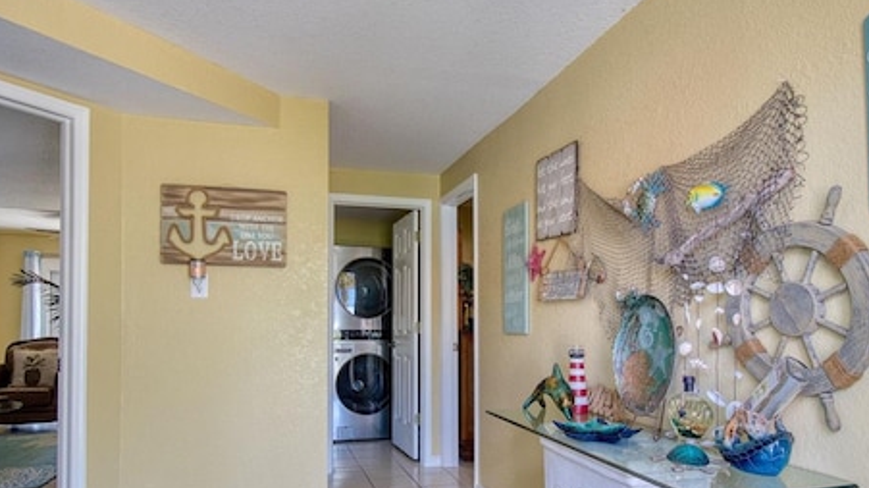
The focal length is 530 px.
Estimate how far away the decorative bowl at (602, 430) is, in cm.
170.1
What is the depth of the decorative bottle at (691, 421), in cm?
151.9
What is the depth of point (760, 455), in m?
1.279
